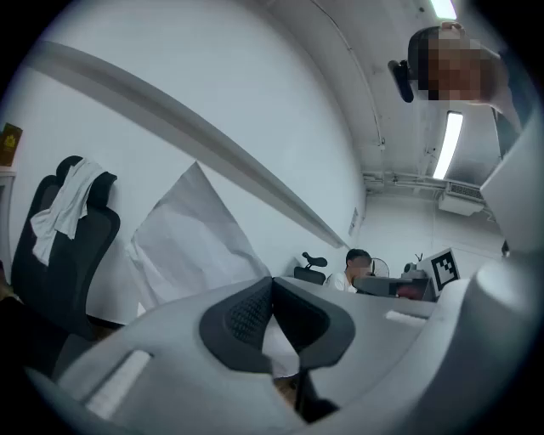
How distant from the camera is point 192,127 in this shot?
1.916 ft

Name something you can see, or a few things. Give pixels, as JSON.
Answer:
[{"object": "paper", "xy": [191, 239]}]

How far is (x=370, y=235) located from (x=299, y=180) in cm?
289.9

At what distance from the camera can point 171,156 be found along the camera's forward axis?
1.849 feet

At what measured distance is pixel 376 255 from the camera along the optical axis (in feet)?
8.034

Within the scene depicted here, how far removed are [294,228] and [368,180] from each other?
2.752 meters

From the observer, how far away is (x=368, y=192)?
311.2 cm

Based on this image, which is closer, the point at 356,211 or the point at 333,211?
the point at 333,211

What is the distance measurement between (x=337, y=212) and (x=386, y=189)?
2.287 meters

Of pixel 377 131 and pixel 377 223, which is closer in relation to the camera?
pixel 377 131

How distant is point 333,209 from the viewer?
1625 millimetres

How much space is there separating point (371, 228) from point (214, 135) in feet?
12.012

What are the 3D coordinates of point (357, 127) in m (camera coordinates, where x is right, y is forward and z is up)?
(1.438, 1.676, 1.503)

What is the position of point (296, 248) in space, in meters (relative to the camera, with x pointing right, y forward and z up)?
(0.279, 1.460, -0.387)

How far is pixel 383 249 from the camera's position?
2.396 metres

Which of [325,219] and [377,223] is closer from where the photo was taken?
[325,219]

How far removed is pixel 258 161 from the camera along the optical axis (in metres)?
0.759

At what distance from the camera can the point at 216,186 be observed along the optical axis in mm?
771
